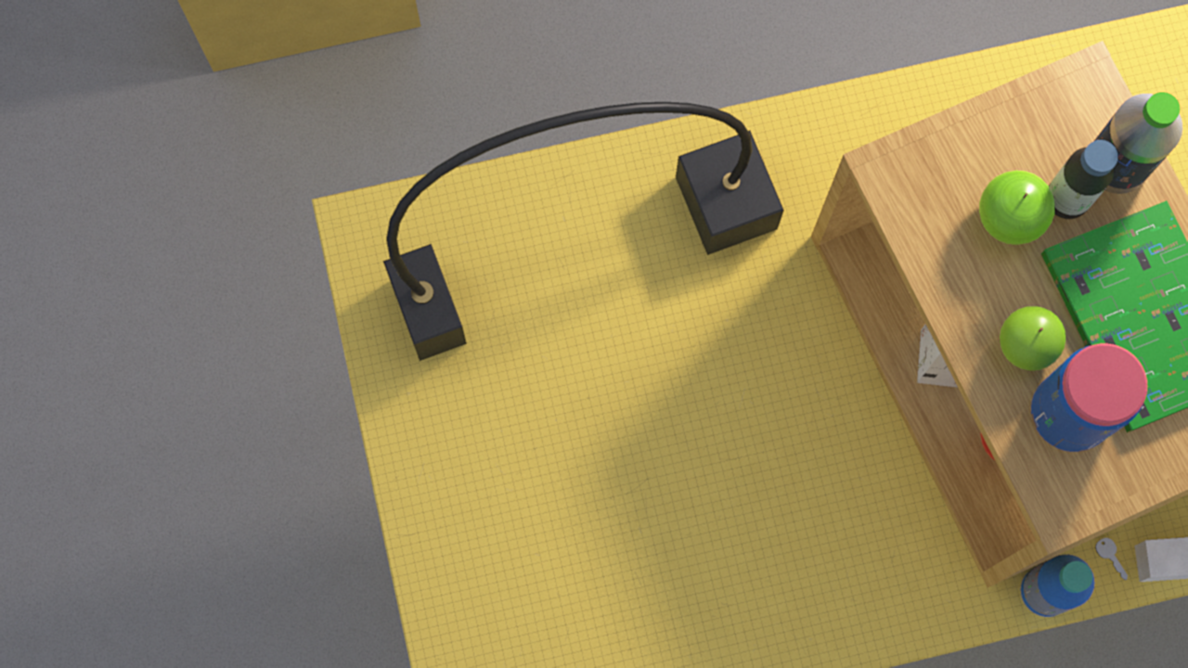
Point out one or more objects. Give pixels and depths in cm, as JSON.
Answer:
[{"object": "jar", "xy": [1089, 397], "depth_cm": 169.2}, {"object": "bottle", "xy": [1057, 585], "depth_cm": 194.7}]

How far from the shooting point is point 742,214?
2.076 metres

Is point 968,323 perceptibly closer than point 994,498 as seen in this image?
Yes

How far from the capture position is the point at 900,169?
1878 mm

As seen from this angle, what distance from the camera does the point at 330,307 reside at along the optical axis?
285.0 cm

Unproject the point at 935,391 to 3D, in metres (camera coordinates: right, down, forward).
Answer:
(0.367, 0.062, 2.092)

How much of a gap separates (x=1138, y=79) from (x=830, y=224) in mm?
426

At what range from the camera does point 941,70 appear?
2.197 m

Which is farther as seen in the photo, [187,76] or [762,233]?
[187,76]

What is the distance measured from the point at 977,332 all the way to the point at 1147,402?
0.168 metres

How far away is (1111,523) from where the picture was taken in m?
1.796

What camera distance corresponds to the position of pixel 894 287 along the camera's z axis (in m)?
2.119

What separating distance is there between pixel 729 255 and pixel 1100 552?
0.509 metres

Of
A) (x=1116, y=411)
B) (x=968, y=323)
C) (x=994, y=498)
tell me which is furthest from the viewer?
(x=994, y=498)

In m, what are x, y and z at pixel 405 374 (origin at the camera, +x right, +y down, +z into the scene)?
(-0.205, 0.044, 2.110)

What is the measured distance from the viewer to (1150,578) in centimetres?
203.2

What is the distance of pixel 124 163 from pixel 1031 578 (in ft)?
5.062

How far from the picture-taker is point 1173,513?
207.8cm
